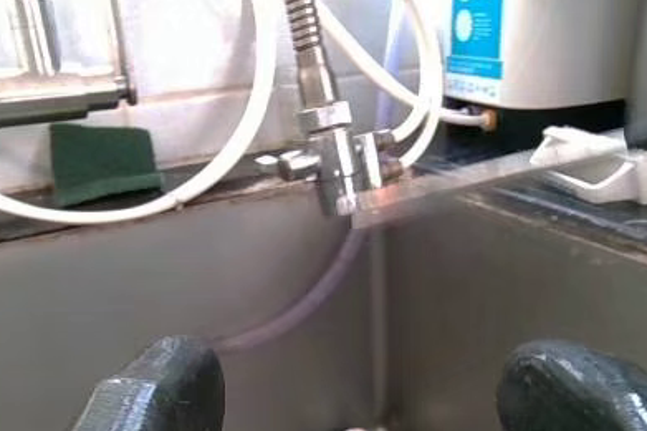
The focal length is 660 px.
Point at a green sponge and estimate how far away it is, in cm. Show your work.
Location: (96, 163)
Edge pixels: (51, 165), (153, 158)
Size in the image = √((153 - 51)² + (165 - 158)²) = 102 px
Actual size ≈ 6.0 cm
Distance from the camera = focal length × actual size / size in the image = 660 × 6.0 / 102 = 38.8 cm
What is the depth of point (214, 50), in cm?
43.7
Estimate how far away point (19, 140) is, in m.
0.397
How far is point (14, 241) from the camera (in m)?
0.361
